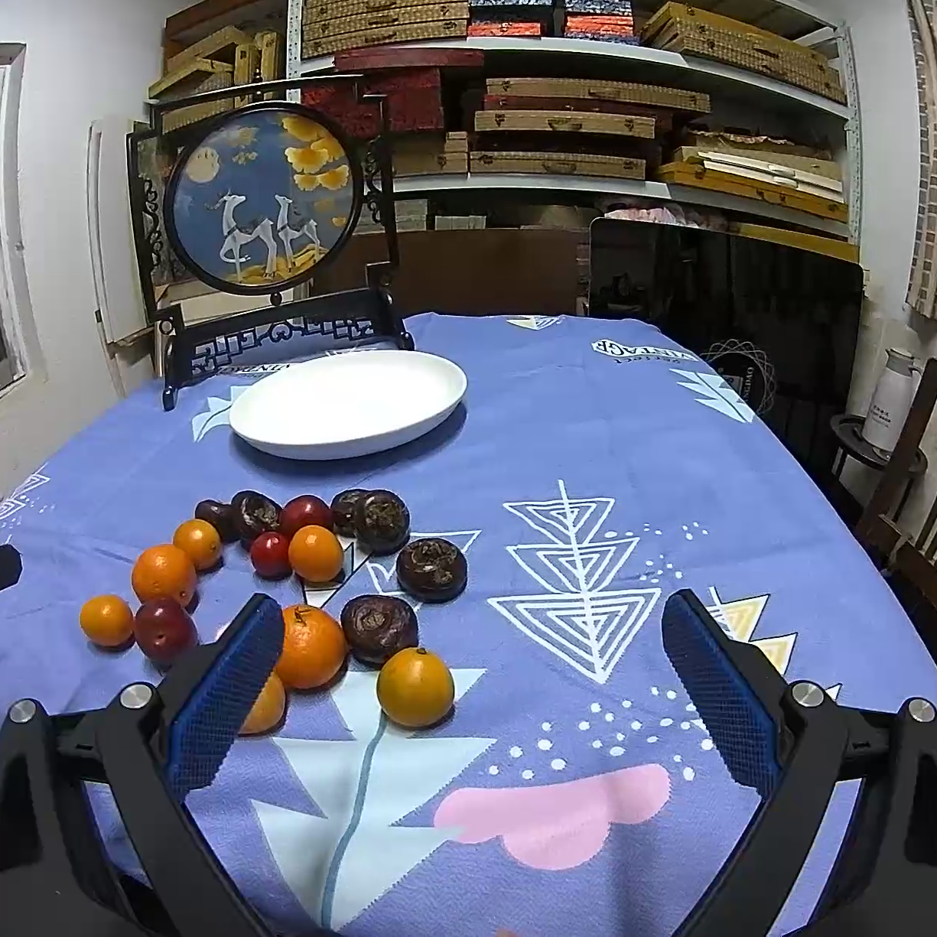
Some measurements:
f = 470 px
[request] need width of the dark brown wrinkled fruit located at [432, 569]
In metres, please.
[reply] Roughly 0.043m.
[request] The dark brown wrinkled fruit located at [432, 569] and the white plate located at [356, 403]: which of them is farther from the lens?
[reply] The white plate.
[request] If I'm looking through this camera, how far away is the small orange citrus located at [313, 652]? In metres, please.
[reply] Roughly 0.211m.
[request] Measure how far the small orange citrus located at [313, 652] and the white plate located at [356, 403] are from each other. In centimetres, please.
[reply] Roughly 36.1cm.
